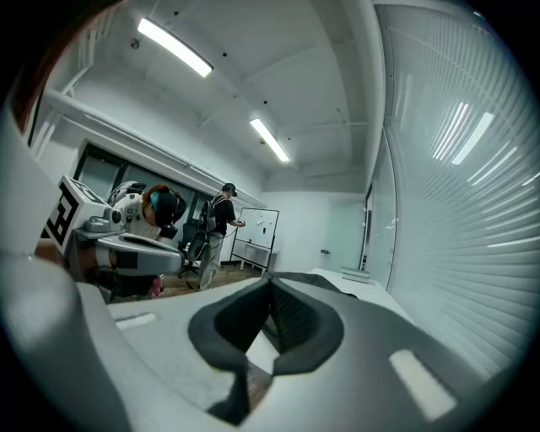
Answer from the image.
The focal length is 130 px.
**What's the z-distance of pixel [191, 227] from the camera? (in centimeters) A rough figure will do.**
Around 253 centimeters

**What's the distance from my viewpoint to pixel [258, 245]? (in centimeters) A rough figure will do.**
Around 305 centimeters

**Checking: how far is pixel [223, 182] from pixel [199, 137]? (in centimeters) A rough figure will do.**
Around 124 centimeters

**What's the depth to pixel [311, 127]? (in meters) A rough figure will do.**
Around 2.35 meters

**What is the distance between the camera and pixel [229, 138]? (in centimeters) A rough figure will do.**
Around 315 centimeters

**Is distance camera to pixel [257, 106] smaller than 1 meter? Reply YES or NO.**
NO

